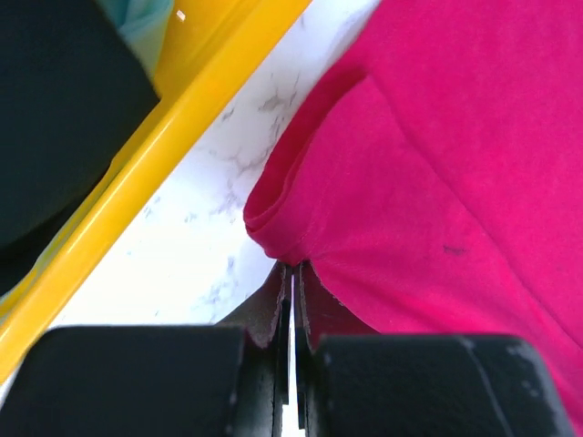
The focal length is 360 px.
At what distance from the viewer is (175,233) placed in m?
0.183

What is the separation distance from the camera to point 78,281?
0.116 m

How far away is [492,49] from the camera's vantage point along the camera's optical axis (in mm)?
182

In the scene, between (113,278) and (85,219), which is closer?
(85,219)

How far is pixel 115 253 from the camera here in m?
0.178

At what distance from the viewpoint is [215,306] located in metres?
0.206

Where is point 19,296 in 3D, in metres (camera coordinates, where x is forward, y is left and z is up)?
(0.118, 0.093, -0.026)

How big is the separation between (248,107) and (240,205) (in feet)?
0.162

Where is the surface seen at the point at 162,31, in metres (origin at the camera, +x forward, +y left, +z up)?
(0.133, 0.051, 0.071)

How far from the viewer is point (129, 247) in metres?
0.179

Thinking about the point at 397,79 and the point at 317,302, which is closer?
the point at 317,302

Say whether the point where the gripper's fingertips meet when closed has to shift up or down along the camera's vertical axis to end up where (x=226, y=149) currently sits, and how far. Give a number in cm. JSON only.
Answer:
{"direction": "up", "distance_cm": 5.3}

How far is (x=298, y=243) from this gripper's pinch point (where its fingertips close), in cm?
0.9

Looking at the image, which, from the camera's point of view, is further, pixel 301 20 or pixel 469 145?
pixel 469 145

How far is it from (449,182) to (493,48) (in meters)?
0.071

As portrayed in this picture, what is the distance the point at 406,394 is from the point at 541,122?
0.219m

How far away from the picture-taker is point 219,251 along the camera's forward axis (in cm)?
19.4

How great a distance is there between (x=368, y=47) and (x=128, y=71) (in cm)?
11.8

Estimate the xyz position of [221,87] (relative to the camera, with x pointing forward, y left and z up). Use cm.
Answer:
(10.7, 2.2, 4.0)

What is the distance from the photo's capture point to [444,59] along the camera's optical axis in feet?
0.593

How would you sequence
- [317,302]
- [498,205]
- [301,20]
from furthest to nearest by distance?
[498,205]
[301,20]
[317,302]

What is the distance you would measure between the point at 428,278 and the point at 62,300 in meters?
0.175

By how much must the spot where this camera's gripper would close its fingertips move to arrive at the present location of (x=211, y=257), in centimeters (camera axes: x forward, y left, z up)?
(4.5, 4.4, -0.2)

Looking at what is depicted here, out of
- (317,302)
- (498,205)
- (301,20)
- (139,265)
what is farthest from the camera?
(498,205)

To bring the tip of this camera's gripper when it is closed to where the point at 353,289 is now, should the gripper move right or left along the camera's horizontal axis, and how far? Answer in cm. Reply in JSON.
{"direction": "right", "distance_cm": 3.3}

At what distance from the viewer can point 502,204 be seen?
0.673 ft

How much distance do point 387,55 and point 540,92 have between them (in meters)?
0.089
